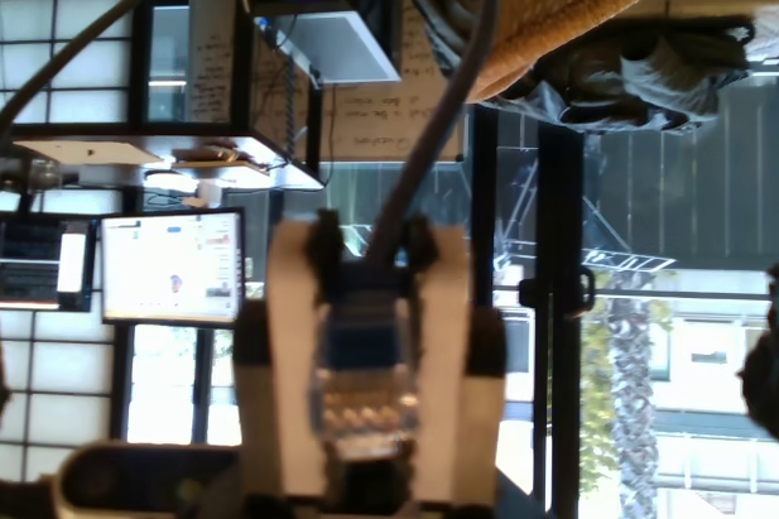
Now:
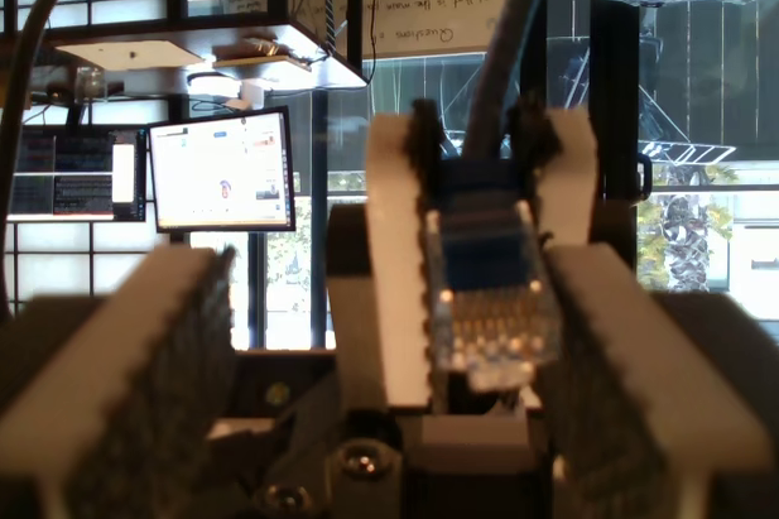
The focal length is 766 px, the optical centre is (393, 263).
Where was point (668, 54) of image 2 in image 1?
[611, 171]
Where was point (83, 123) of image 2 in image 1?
[34, 210]
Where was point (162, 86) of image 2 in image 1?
[118, 178]
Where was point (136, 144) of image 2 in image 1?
[87, 234]
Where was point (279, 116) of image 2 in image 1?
[235, 216]
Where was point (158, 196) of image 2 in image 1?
[106, 286]
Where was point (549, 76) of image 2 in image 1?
[499, 181]
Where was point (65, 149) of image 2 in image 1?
[13, 236]
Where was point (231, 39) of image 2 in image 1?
[191, 145]
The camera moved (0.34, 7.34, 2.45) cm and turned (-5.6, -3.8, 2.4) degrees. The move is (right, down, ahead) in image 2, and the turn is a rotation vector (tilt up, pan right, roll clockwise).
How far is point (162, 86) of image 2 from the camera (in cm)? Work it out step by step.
In image 1: (118, 178)
Lens distortion: small
Without the rotation = (118, 178) rotated by (5.6, 3.8, -2.4) degrees = (166, 114)
Shift in y = 114 − 86 = 28 px
Pixels from centre = 114 − 263 = -149 px
Depth = (focal length × move down − pixels from centre × move ahead) / shift = (766 × 7.34 − (-149) × 2.45) / 28 = (5622.44 − (-365.05)) / 28 = 5987.49 / 28 = 213.8 cm
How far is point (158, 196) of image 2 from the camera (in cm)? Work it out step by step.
In image 1: (106, 286)
Lens distortion: small
Without the rotation = (106, 286) rotated by (5.6, 3.8, -2.4) degrees = (162, 222)
Shift in y = 222 − 196 = 26 px
Pixels from centre = 222 − 263 = -41 px
Depth = (focal length × move down − pixels from centre × move ahead) / shift = (766 × 7.34 − (-41) × 2.45) / 26 = (5622.44 − (-100.45)) / 26 = 5722.89 / 26 = 220.1 cm
